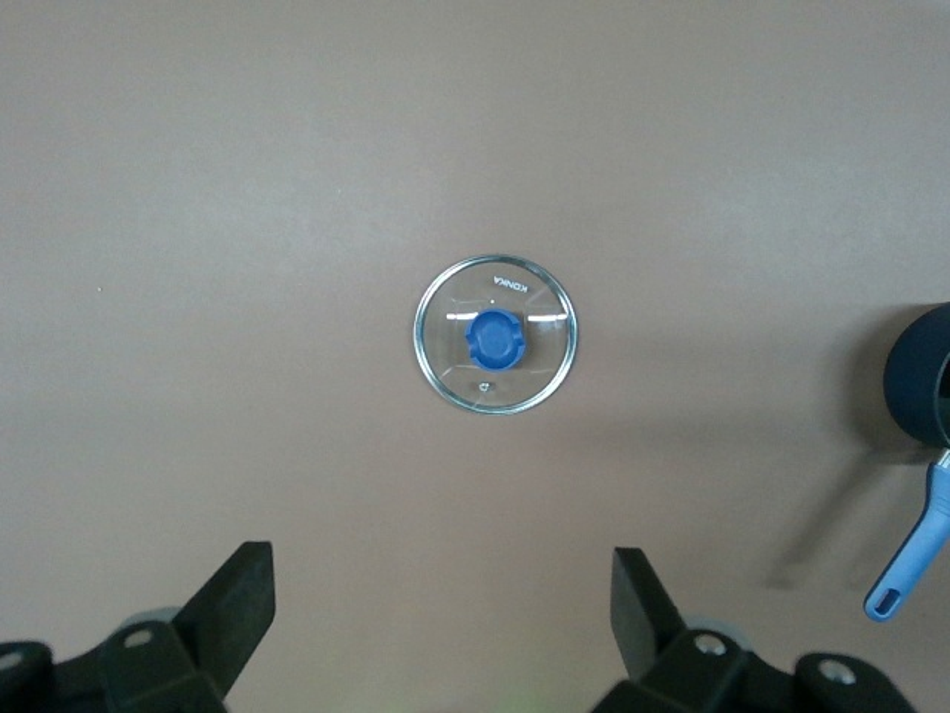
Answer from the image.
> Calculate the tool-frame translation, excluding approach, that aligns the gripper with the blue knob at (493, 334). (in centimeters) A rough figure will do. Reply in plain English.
The in-plane displacement from the gripper axis to the blue knob at (493, 334) amounts to 2 cm to the right and 5 cm up.
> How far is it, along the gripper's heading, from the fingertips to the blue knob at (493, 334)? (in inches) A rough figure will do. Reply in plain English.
The blue knob at (493, 334) lies ahead of the gripper tips, along the gripper axis, by 16 in.
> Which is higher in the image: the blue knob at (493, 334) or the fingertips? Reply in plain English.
In the image, the blue knob at (493, 334) appears higher than the fingertips.
